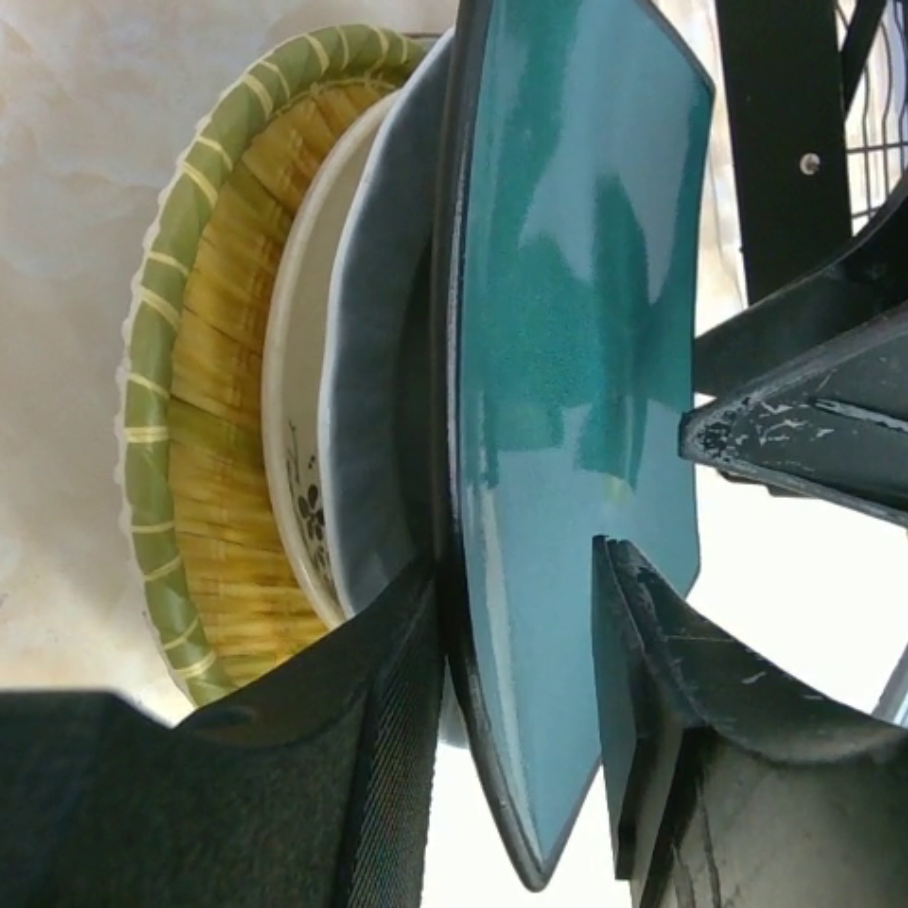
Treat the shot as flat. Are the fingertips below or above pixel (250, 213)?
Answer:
below
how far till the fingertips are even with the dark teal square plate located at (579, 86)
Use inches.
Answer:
around 3.1 in
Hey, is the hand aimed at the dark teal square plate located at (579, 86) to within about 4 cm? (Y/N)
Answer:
N
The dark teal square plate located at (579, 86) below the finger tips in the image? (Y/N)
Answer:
N
